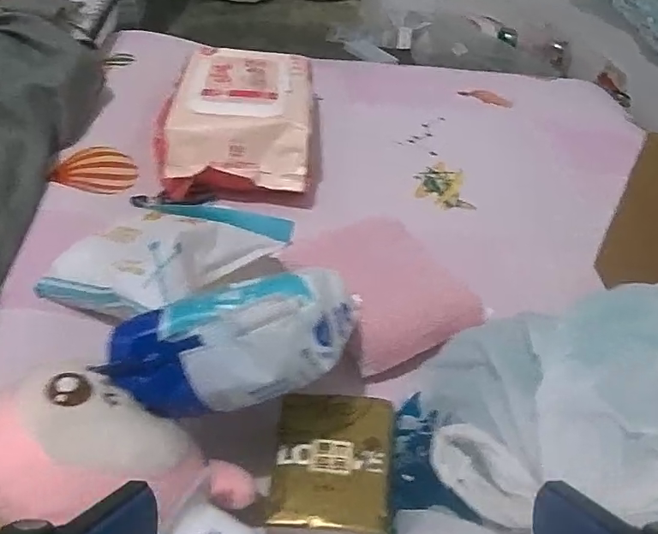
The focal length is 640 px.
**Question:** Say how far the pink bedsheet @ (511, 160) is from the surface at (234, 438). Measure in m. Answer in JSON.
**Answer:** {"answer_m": 0.38}

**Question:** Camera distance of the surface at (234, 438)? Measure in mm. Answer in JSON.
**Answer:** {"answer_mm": 291}

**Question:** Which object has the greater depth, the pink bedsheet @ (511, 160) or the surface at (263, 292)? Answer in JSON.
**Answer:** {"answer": "pink bedsheet @ (511, 160)"}

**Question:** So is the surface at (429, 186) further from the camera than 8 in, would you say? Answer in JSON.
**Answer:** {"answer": true}

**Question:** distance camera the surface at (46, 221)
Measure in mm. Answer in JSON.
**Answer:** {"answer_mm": 396}

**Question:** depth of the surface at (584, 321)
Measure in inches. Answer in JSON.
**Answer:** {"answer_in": 10}

